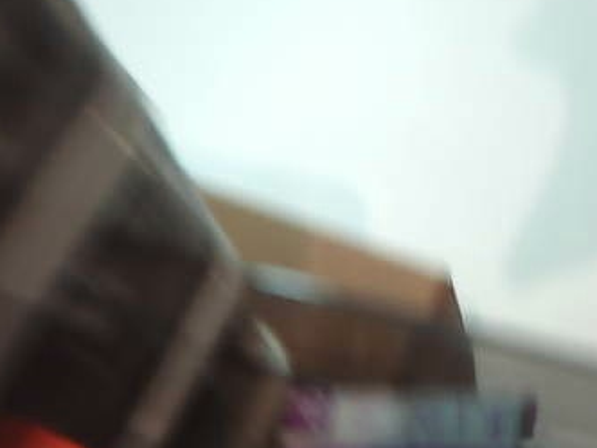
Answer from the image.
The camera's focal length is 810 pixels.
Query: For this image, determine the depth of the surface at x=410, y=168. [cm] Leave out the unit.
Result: 38.4
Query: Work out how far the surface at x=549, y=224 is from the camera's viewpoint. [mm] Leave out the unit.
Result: 346
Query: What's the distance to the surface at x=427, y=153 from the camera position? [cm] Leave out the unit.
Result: 38.6
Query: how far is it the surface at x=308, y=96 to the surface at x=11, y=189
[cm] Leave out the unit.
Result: 30.7
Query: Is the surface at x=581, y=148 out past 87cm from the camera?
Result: No.
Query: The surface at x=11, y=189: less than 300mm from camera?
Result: Yes.
